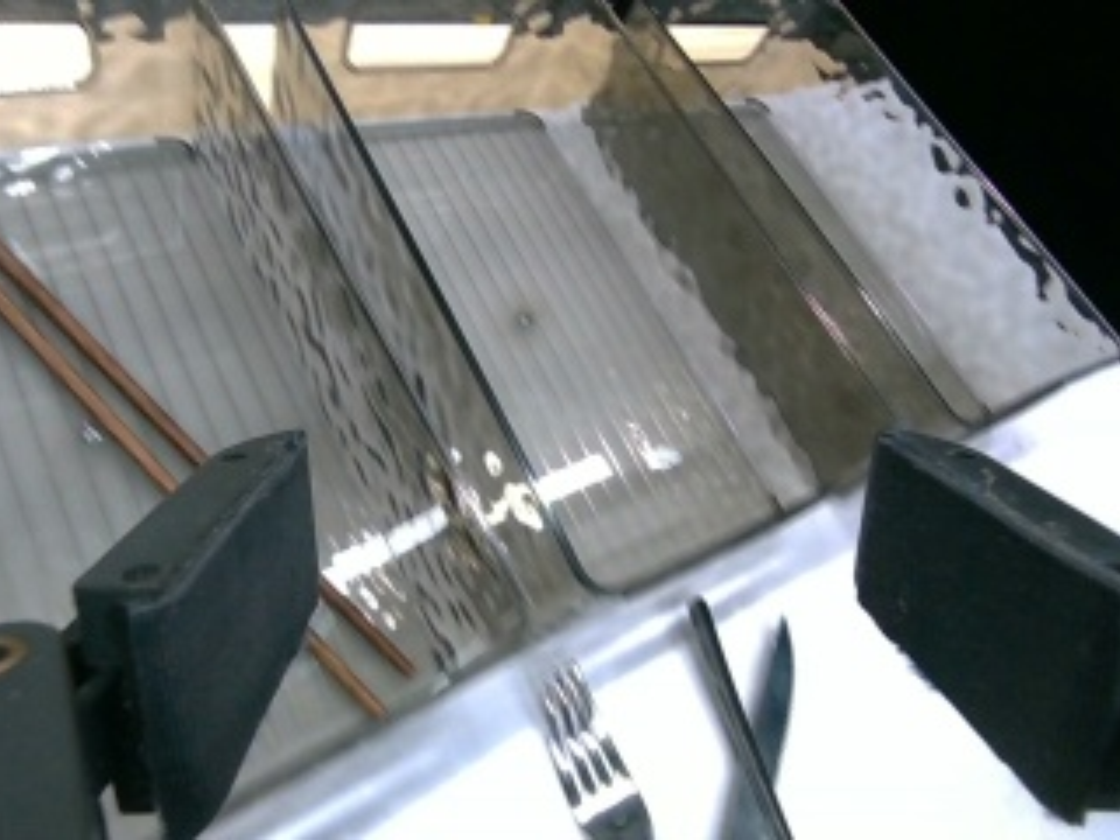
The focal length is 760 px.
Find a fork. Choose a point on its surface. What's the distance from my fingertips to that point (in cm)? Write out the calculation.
Where the fingertips would meet: pixel (592, 471), depth ≈ 11.4 cm
Fork: pixel (603, 796), depth ≈ 25.5 cm
Ahead = object depth - fingertip depth = 25.5 - 11.4 = 14.1 cm
Right of the fingertips ≈ 1.6 cm
Down from the fingertips ≈ 11.9 cm
Total distance = sqrt(ahead^2 + right^2 + down^2) = sqrt(14.1^2 + 1.6^2 + 11.9^2) = 18.5 cm
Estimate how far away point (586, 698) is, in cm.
26.9
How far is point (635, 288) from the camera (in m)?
0.378
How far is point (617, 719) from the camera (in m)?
0.270
